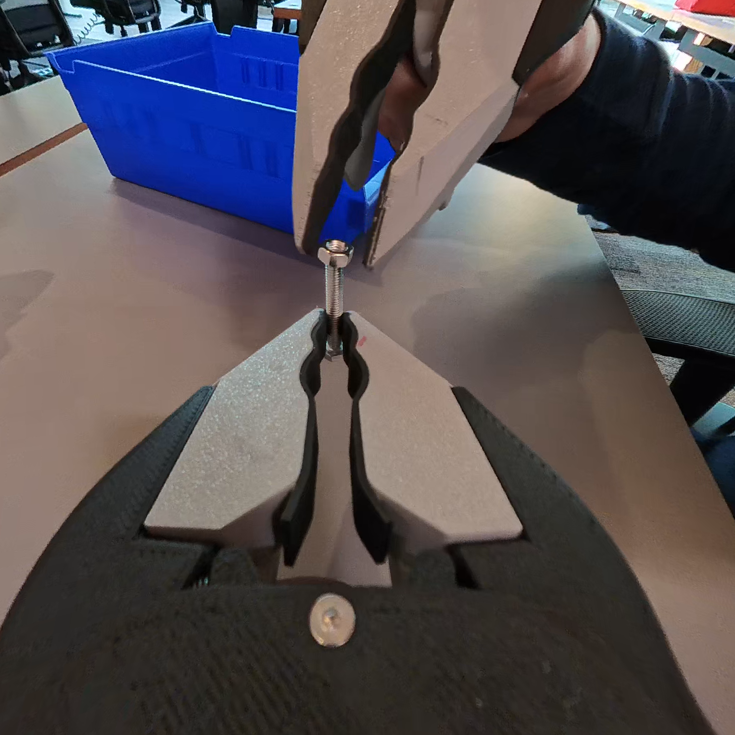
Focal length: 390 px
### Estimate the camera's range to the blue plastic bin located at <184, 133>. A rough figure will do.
Somewhere near 29 cm.

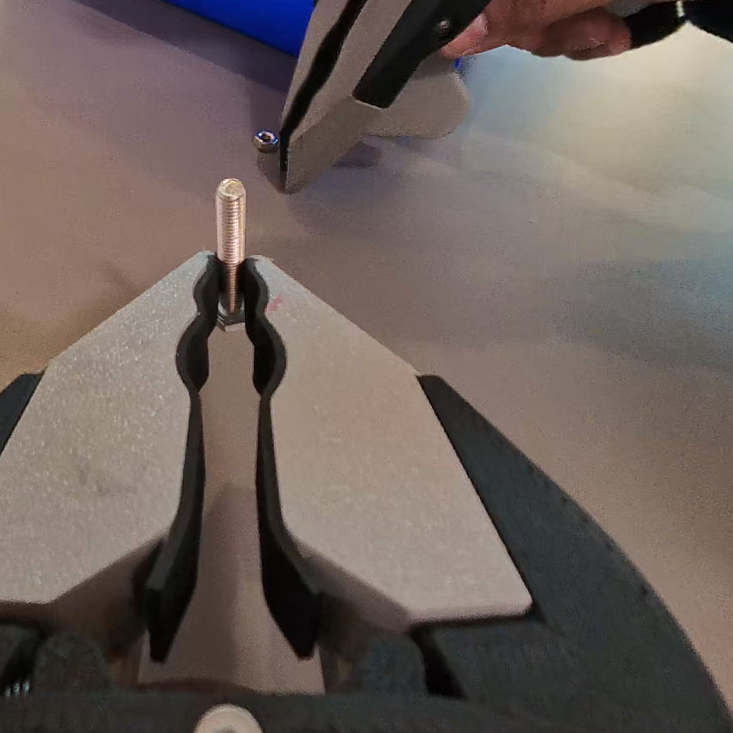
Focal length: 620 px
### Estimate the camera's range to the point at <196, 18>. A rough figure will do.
Somewhere near 33 cm.

